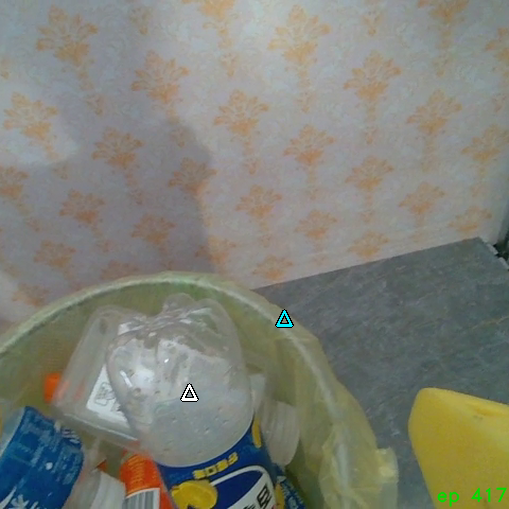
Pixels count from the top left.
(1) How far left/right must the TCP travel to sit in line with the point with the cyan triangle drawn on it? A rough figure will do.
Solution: 51 millimetres right
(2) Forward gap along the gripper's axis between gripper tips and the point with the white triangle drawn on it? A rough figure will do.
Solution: 67 millimetres
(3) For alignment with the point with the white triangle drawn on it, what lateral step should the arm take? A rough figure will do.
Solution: 7 millimetres left
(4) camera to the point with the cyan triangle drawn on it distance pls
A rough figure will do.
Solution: 261 millimetres
